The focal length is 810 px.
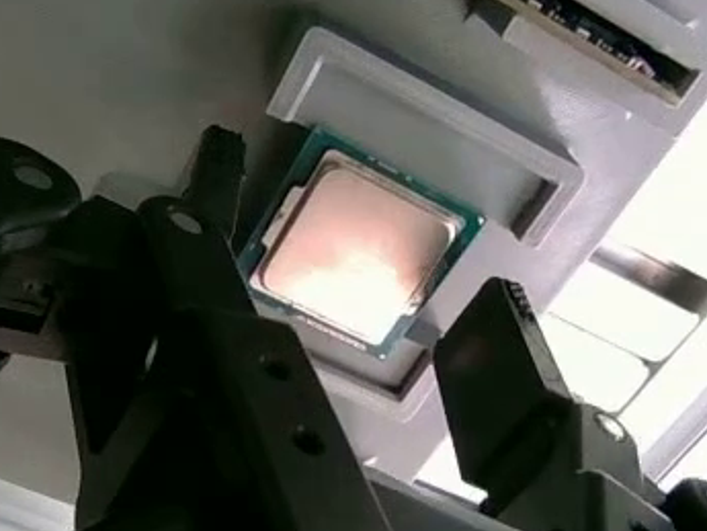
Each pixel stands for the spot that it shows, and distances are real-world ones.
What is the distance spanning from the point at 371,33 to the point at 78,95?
0.186ft

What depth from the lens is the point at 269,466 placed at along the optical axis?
7.4cm

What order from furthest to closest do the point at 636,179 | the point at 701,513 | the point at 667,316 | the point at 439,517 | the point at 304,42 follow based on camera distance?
the point at 667,316
the point at 636,179
the point at 304,42
the point at 701,513
the point at 439,517

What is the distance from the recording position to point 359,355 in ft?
0.563

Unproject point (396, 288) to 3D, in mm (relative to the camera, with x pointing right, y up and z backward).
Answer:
(8, -5, -159)

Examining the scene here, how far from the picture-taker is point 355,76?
0.143m

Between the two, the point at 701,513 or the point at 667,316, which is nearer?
the point at 701,513

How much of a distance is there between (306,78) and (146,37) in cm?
3.2

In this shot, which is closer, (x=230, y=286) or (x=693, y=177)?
(x=230, y=286)

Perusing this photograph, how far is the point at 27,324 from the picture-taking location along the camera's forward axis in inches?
4.29

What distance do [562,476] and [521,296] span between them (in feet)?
0.162

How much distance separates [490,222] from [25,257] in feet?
0.309

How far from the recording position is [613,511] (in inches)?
3.83

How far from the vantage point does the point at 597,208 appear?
169 mm

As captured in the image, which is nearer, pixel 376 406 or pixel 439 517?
pixel 439 517

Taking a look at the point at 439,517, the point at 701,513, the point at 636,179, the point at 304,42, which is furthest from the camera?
the point at 636,179

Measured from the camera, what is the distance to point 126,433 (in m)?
0.102

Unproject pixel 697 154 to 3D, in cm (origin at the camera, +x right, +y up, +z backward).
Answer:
(7.0, 2.3, -17.2)

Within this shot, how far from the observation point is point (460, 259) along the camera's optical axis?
0.170 metres

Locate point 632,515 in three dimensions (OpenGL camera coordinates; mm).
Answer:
(33, -30, -99)

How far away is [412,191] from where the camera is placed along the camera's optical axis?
0.495 feet

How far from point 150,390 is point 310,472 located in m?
0.031

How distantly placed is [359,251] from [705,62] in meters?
0.066
